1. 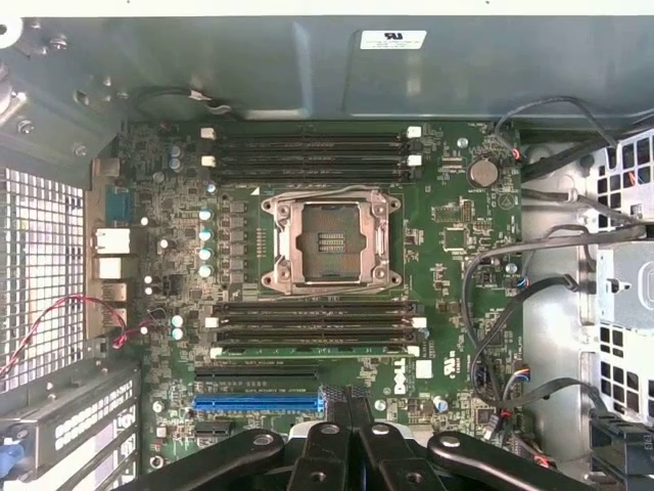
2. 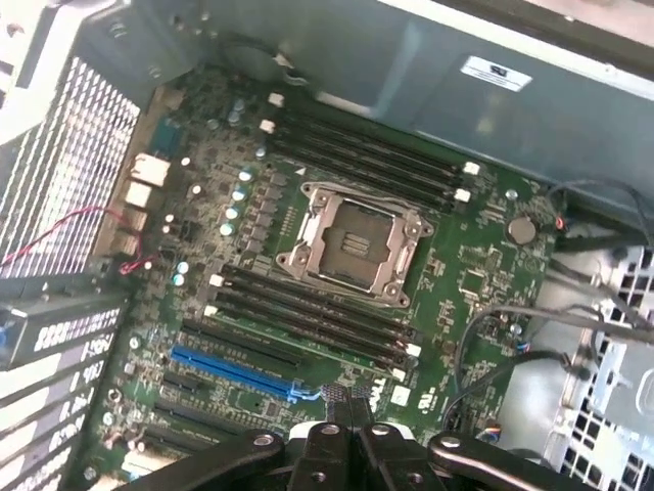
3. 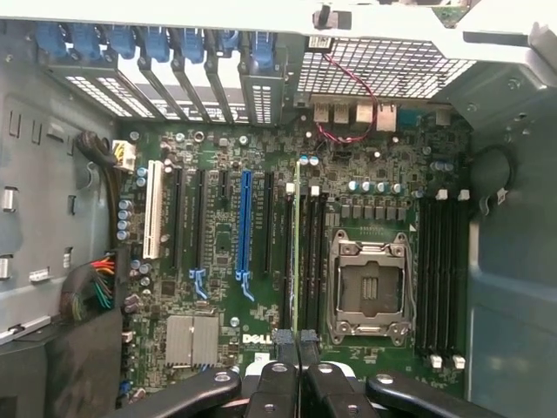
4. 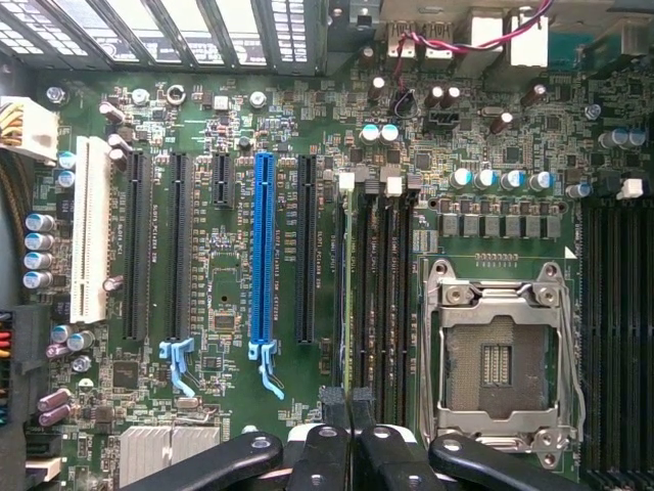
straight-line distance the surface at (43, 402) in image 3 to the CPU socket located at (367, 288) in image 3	24.8 cm
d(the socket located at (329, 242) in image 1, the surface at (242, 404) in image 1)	13.4 cm
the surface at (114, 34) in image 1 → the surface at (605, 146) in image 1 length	33.3 cm
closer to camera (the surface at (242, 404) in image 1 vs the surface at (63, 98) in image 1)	the surface at (63, 98) in image 1
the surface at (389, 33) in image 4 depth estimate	18.7 cm
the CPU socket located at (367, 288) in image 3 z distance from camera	31.1 cm
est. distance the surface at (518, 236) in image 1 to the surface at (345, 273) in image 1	13.4 cm
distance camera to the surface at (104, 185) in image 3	30.0 cm
